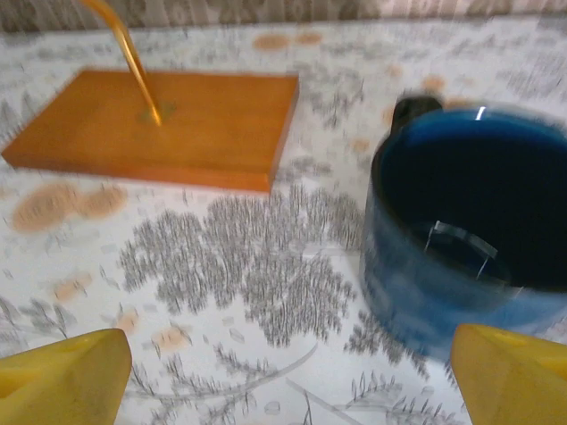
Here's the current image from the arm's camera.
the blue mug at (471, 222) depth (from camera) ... 18.5 cm
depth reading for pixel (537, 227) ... 15.4 cm
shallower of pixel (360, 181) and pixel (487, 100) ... pixel (360, 181)
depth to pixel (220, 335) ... 18.3 cm
